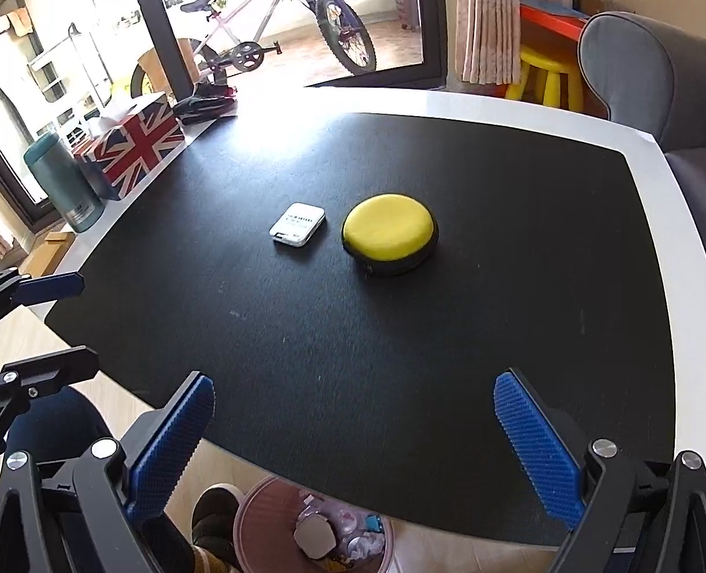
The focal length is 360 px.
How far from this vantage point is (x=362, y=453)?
20.6cm

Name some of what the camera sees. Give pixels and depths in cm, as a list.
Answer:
- green flask (63, 186): 36.2 cm
- Union Jack box (133, 146): 43.1 cm

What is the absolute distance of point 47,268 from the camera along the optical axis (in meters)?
0.367

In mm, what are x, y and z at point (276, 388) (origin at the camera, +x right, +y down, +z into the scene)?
(-54, 72, 241)

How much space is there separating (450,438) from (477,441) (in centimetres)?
1.8

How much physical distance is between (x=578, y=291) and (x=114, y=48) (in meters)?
3.296

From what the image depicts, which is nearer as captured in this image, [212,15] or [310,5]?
[212,15]

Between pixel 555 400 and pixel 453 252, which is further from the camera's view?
pixel 453 252

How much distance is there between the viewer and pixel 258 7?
1.202 meters

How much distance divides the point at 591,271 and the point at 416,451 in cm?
20.7

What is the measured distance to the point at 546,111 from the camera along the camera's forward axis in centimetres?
41.6

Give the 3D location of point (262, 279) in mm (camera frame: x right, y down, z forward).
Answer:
(-79, -6, 303)

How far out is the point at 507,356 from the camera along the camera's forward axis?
22.7 centimetres

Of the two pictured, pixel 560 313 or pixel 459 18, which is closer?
pixel 560 313

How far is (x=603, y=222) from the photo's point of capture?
28.2 cm

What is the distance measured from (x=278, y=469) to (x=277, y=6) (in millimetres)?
1762

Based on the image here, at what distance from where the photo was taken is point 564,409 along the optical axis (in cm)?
19.7

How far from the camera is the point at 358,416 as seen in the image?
22.1 cm
